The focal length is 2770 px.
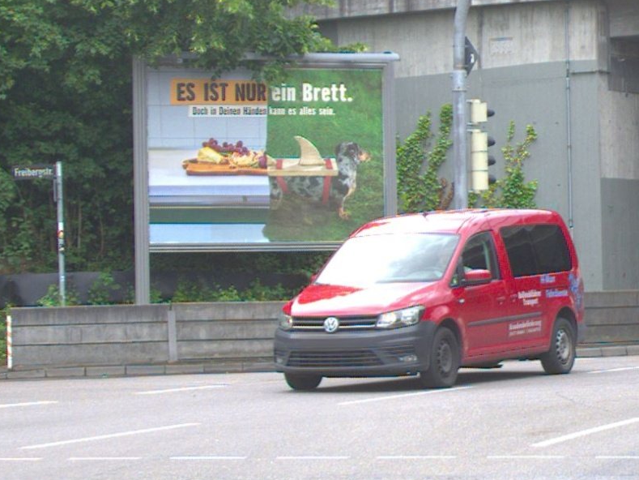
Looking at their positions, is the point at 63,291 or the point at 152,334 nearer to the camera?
the point at 152,334

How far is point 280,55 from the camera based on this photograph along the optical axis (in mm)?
39576

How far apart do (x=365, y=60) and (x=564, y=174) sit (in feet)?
17.7

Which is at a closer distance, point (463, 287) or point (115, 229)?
point (463, 287)

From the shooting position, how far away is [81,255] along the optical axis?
41244 millimetres

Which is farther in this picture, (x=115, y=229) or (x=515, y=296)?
(x=115, y=229)

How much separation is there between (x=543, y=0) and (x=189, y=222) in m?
7.99

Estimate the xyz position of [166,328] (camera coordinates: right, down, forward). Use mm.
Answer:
(-2021, 1160, 36795)

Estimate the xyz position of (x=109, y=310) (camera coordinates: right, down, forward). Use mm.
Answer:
(-2765, 919, 36805)

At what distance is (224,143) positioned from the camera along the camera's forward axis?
4001cm

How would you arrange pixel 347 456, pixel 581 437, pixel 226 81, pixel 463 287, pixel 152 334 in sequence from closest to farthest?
pixel 347 456
pixel 581 437
pixel 463 287
pixel 152 334
pixel 226 81

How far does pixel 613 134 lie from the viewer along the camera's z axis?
145 ft

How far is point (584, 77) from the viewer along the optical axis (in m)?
44.4

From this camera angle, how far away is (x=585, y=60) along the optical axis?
4440 cm

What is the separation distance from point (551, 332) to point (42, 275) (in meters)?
12.9

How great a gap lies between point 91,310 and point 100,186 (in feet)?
15.6

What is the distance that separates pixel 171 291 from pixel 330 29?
4358 mm

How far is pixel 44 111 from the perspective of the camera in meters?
40.3

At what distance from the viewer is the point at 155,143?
42.5 meters

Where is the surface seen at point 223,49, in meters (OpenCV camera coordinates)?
(-1.34, -2.63, 38.81)

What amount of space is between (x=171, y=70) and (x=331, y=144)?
259 centimetres

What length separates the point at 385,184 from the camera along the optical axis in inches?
1599

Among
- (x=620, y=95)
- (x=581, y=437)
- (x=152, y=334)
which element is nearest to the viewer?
(x=581, y=437)
